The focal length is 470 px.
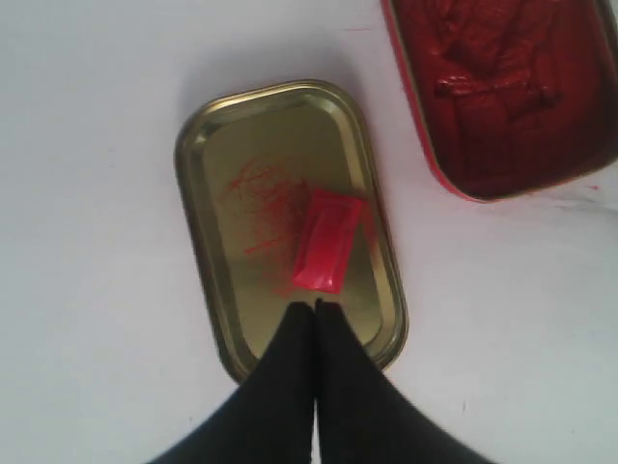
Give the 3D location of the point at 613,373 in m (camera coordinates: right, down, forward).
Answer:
(0.136, 0.073, 0.214)

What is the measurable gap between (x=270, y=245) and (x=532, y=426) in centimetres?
14.4

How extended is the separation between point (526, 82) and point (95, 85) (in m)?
0.20

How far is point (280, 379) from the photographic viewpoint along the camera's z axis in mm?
81

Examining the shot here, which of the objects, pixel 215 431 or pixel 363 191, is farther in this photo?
pixel 363 191

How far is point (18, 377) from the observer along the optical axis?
240 mm

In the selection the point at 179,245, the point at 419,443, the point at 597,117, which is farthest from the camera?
the point at 179,245

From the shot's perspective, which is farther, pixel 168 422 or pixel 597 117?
pixel 168 422

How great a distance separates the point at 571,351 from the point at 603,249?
0.156 feet

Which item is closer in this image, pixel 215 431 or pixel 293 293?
pixel 215 431

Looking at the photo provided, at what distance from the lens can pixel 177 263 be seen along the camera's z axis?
0.23 m

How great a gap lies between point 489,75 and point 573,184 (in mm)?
62

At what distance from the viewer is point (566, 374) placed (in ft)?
0.71

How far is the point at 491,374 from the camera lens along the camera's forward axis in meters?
0.22

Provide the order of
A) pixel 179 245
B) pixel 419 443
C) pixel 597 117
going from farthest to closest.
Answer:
pixel 179 245 > pixel 597 117 > pixel 419 443

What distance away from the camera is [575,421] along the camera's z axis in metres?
0.22

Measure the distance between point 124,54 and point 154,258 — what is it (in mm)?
99

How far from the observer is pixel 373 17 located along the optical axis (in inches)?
8.62

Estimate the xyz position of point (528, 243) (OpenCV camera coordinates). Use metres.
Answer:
(0.099, 0.015, 0.215)

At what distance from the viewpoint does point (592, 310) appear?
8.42 inches

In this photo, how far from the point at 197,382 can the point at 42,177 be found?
0.412 ft

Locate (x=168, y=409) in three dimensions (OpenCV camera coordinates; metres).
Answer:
(-0.068, 0.097, 0.233)

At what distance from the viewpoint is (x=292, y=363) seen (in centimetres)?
8.6
